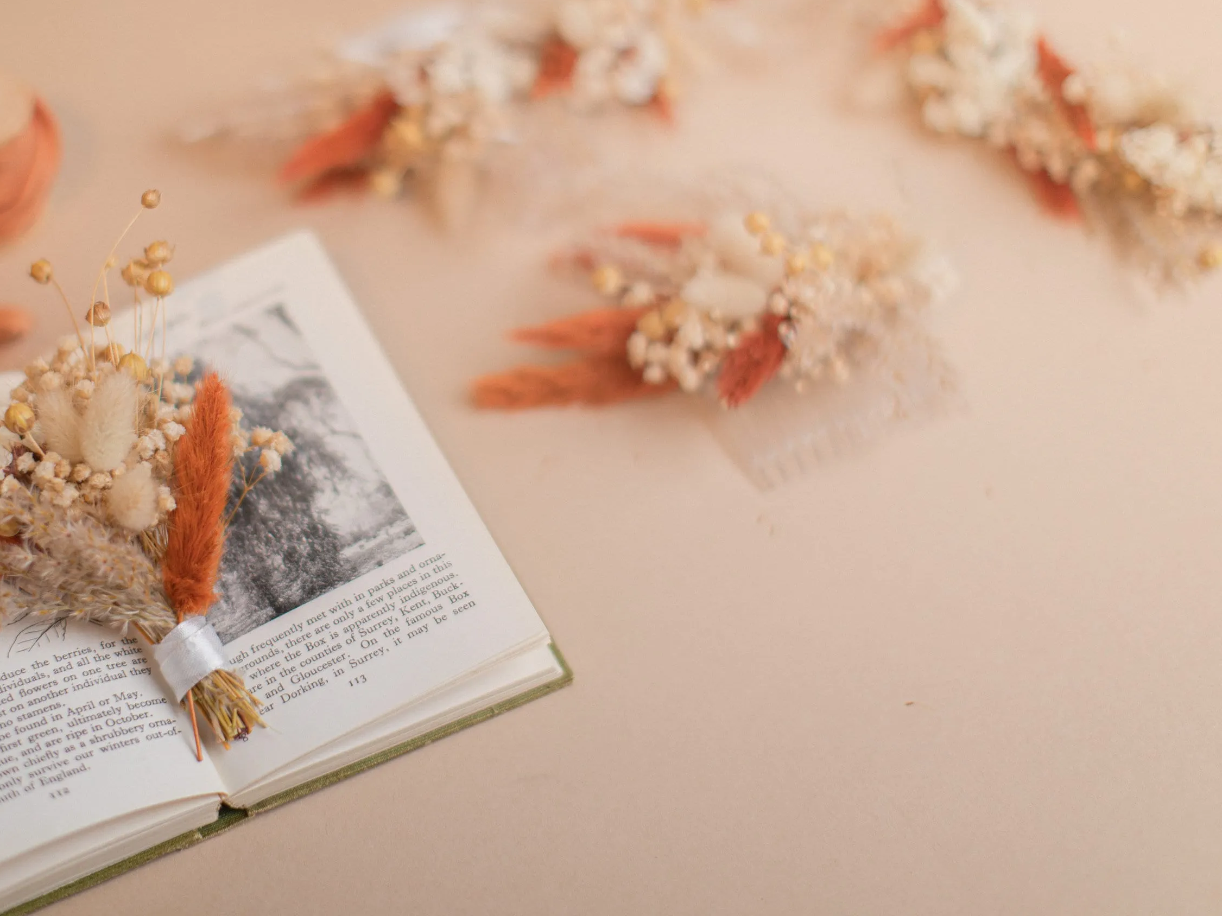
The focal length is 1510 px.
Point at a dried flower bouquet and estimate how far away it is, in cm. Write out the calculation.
Location: (97, 485)
Opposite edges: (33, 266), (224, 739)
Size in the image = sqrt((224 - 33)^2 + (739 - 266)^2) = 510 px
Real size ≈ 12.3 cm
Distance = focal length * real size / size in the image = 1510 * 12.3 / 510 = 36.4 cm
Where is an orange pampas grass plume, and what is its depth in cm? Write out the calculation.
Location: (198, 500)
Opposite edges: (185, 617), (214, 373)
Size in the image = sqrt((214 - 185)^2 + (617 - 373)^2) = 246 px
Real size ≈ 6.0 cm
Distance = focal length * real size / size in the image = 1510 * 6.0 / 246 = 36.8 cm
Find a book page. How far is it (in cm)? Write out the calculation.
Location: (338, 517)
Opposite edges: (274, 245), (387, 713)
Size in the image = sqrt((387 - 274)^2 + (713 - 245)^2) = 481 px
Real size ≈ 12.5 cm
Distance = focal length * real size / size in the image = 1510 * 12.5 / 481 = 39.2 cm
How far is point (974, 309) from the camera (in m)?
0.437
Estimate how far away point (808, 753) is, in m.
0.382
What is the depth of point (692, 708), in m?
0.386
